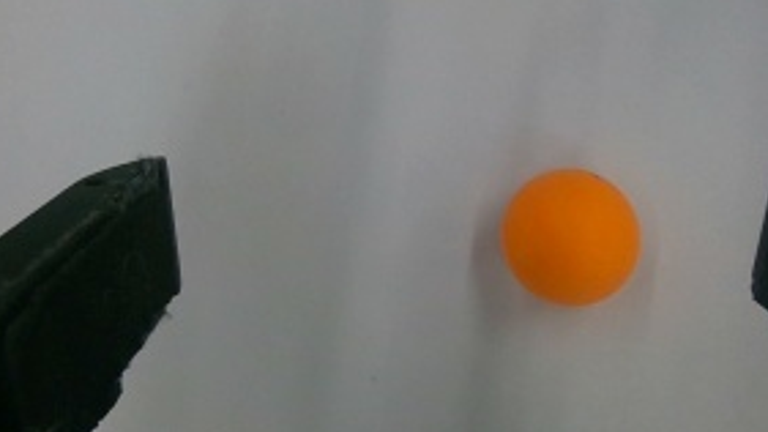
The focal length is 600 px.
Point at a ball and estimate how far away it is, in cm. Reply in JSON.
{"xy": [572, 233], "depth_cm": 16.2}
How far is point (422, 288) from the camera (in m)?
0.205
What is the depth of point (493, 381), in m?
0.194
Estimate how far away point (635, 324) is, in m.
0.189
